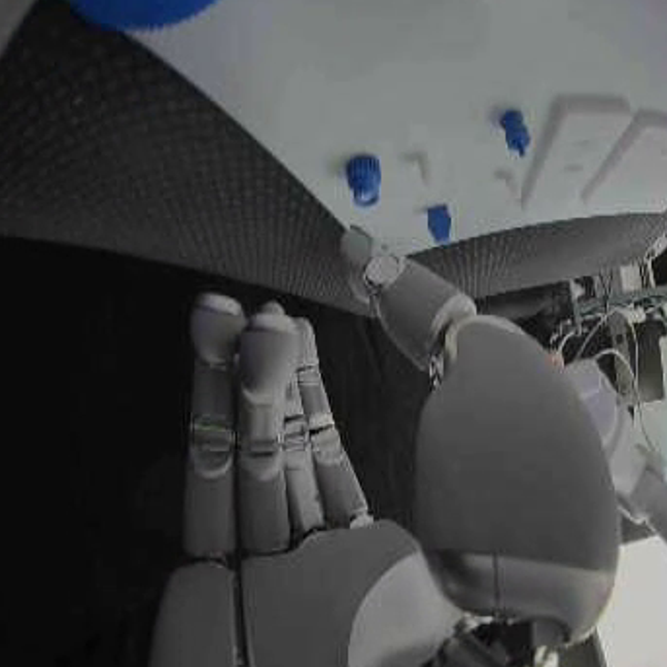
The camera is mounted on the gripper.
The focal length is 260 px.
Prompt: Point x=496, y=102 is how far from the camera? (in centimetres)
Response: 10

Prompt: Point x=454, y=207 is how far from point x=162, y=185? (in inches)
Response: 9

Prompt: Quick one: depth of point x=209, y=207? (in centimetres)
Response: 17

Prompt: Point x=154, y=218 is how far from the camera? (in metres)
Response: 0.16

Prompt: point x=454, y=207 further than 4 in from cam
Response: yes

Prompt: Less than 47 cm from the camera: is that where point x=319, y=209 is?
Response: yes

